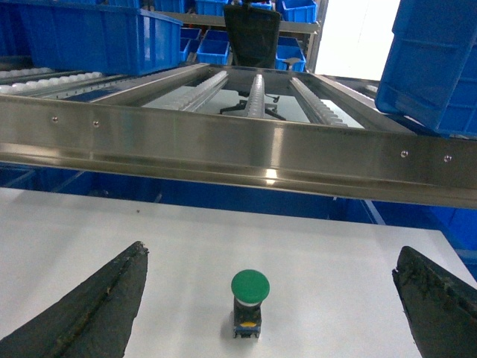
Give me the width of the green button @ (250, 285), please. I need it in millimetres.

Somewhere near 37 millimetres.

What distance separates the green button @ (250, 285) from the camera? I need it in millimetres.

294 millimetres or so.

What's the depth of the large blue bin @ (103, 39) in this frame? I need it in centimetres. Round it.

83 centimetres.

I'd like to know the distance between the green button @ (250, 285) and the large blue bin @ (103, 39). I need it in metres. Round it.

Roughly 0.84 metres in a straight line.

